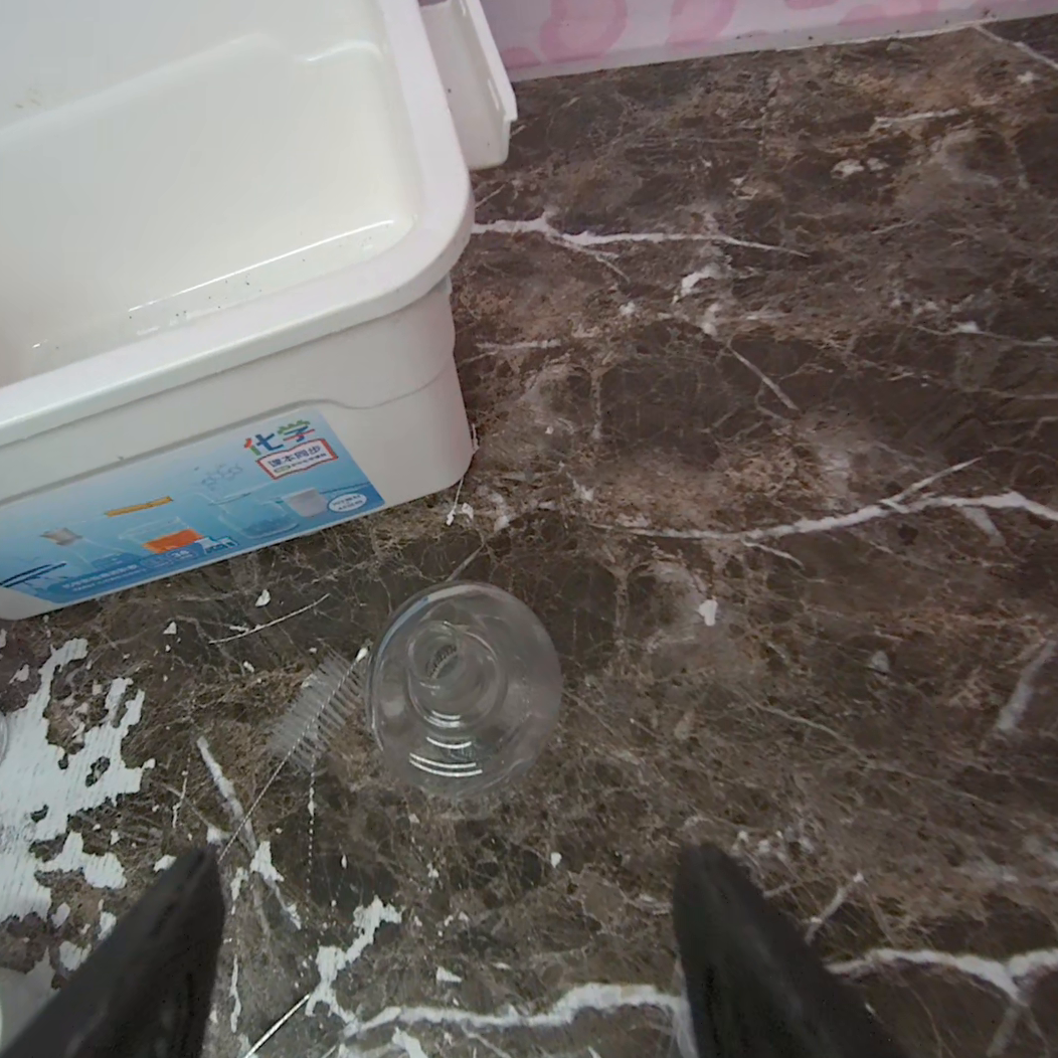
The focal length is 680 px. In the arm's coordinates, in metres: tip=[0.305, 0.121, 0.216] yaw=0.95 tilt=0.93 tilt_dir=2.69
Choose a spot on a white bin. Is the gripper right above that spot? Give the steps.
White bin: at (35, 335)
Spot straight below the gripper: (548, 857)
Error right in the image ≈ -0.301 m
Error up in the image ≈ 0.280 m
Image right, in the arm's axes = (cos(yaw), sin(yaw)) = (cos(0.95), sin(0.95)) = (0.582, 0.813)
Image up, in the arm's axes = (-sin(yaw), cos(yaw)) = (-0.813, 0.582)
Move = error right × image right + error up × image up = -0.301 × (0.582, 0.813) + 0.280 × (-0.813, 0.582) = (-0.403, -0.082) m
Goal = tip + move = (0.305, 0.121) + (-0.403, -0.082) = (-0.098, 0.039) m
Distance to move = √((-0.403)² + (-0.082)²) = 0.411 m
Lined up (within 0.02 m)? 0.411 ≥ 0.02, so no
